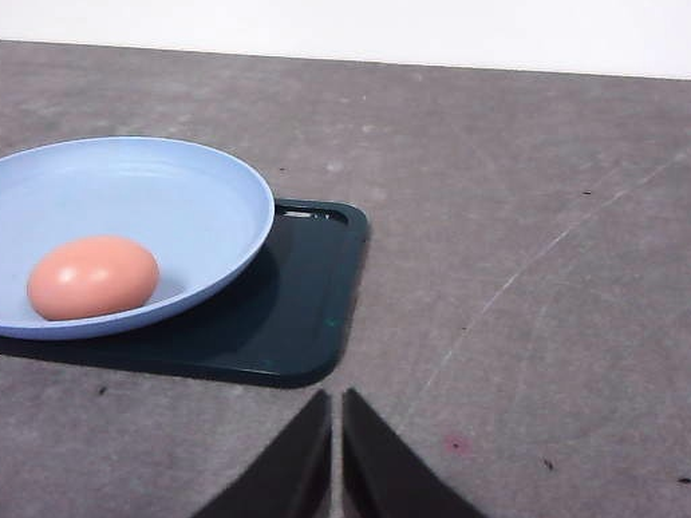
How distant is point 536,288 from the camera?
352mm

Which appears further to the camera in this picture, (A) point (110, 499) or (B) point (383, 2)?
(B) point (383, 2)

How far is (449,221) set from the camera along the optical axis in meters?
0.413

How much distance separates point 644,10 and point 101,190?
0.576m

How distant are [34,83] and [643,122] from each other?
1.968 ft

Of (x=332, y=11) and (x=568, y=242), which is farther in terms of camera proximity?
(x=332, y=11)

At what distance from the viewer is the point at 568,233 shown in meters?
0.403

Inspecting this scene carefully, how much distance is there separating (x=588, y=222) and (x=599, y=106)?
0.244m

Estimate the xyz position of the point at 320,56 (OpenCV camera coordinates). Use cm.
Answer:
(-2.9, -23.8, 71.5)

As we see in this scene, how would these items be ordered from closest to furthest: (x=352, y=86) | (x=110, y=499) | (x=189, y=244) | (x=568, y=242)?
(x=110, y=499), (x=189, y=244), (x=568, y=242), (x=352, y=86)

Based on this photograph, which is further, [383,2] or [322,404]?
[383,2]

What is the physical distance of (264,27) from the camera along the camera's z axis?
706 mm

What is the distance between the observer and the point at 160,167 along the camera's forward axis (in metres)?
0.422

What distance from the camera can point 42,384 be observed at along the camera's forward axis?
0.918ft

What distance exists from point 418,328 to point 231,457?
0.120 metres

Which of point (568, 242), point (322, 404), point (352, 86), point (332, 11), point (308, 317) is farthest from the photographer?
point (332, 11)

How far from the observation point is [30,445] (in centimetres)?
25.1

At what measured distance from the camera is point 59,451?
24.9cm

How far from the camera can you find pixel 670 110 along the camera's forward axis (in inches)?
23.63

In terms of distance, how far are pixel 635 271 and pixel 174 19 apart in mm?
586

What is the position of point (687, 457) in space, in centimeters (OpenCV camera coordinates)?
(14.3, 8.3, 25.6)

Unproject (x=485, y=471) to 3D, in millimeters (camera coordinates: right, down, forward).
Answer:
(57, 86, 247)

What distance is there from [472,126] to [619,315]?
0.269m
